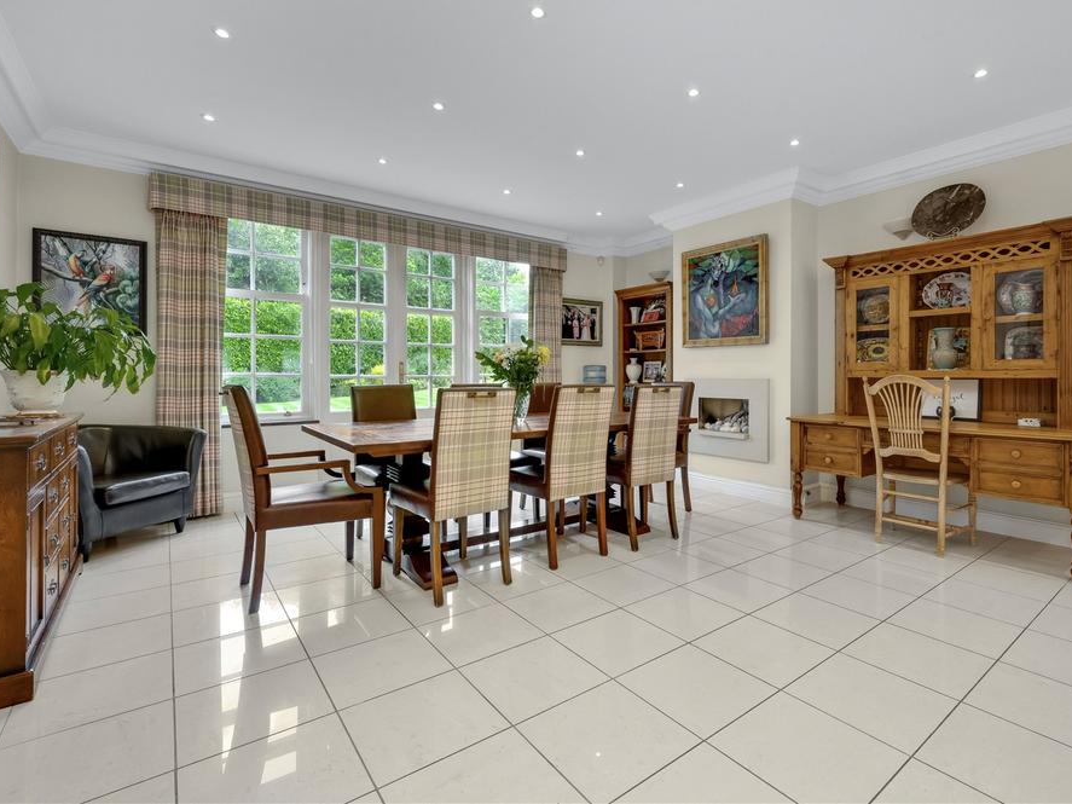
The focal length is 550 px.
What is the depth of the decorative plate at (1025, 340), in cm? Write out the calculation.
Opposite edges: (1002, 342), (1044, 342)
True span ≈ 26.2 cm
Span in the image = 1044 - 1002 = 42 px
Depth = focal length · true span / span in the image = 550 · 26.2 / 42 = 343.1 cm
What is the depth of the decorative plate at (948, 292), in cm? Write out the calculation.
Opposite edges: (921, 290), (971, 290)
True span ≈ 35.1 cm
Span in the image = 971 - 921 = 50 px
Depth = focal length · true span / span in the image = 550 · 35.1 / 50 = 386.1 cm
